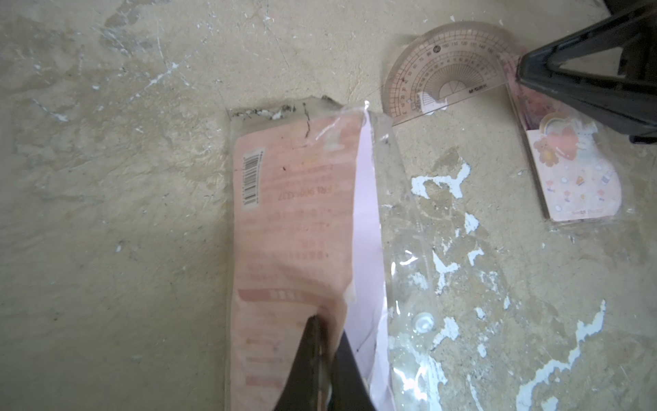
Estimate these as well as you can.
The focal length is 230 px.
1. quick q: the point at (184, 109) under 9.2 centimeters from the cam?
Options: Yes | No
No
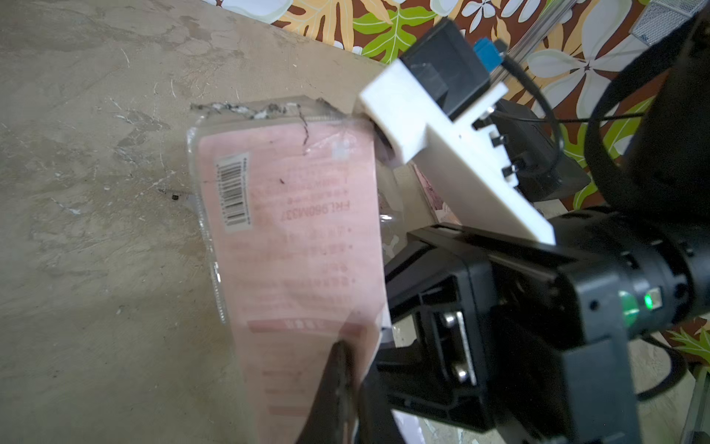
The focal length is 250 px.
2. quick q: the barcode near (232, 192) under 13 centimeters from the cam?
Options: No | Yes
Yes
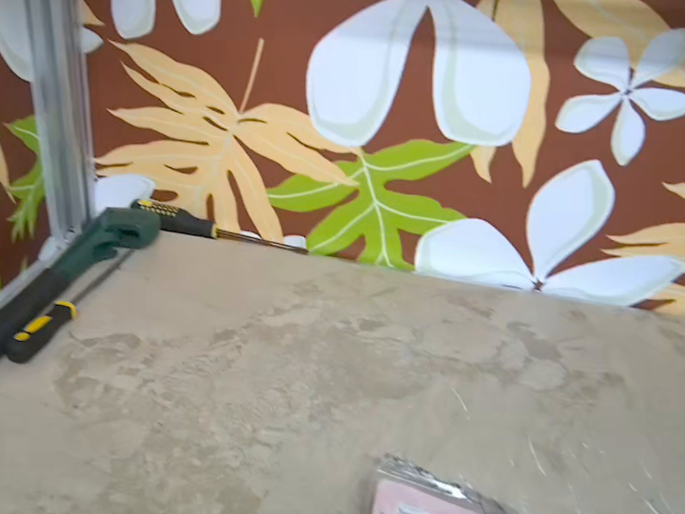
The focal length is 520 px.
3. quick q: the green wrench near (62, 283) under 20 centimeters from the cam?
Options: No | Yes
No
